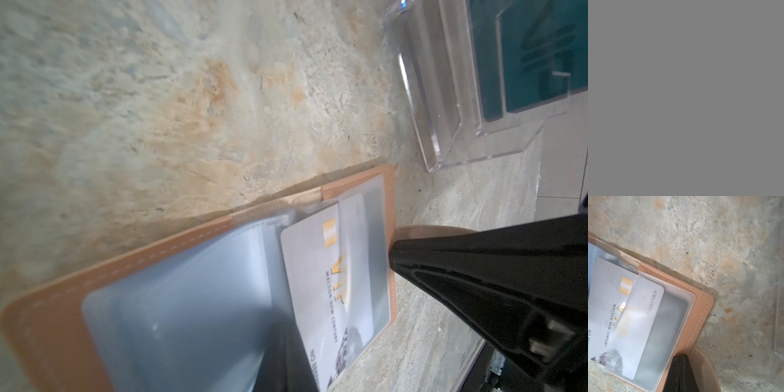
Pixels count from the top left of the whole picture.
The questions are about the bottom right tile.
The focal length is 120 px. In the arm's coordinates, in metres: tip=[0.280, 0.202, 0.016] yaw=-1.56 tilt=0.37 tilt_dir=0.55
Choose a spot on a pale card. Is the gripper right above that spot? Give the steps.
Pale card: pixel (619, 318)
Spot straight below the gripper: (683, 354)
Gap right in the picture ≈ -0.054 m
Gap up in the picture ≈ 0.029 m
Picture right, in the arm's axes = (cos(yaw), sin(yaw)) = (cos(-1.56), sin(-1.56)) = (0.011, -1.000)
Picture up, in the arm's axes = (-sin(yaw), cos(yaw)) = (1.000, 0.011)
Move = gap right × picture right + gap up × picture up = -0.054 × (0.011, -1.000) + 0.029 × (1.000, 0.011) = (0.028, 0.054) m
New position = tip + move = (0.280, 0.202) + (0.028, 0.054) = (0.308, 0.256) m
Distance to move = √(0.028² + 0.054²) = 0.061 m
Lined up (within 0.02 m)? 0.061 ≥ 0.02, so no
